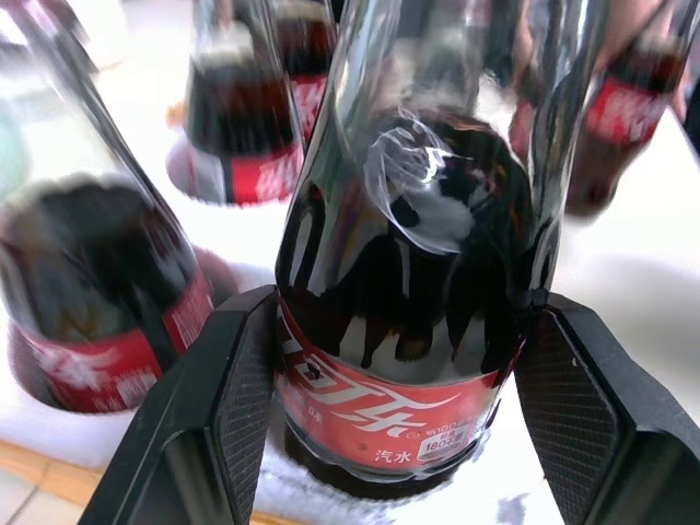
**red label visible? Return a boolean.**
true

**depth of the surface at column 319, row 485
(Unit: meters) Answer in a sentence.**
It's 0.098 m away.

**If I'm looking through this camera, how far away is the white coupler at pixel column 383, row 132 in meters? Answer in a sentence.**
The camera can't see the white coupler from here.

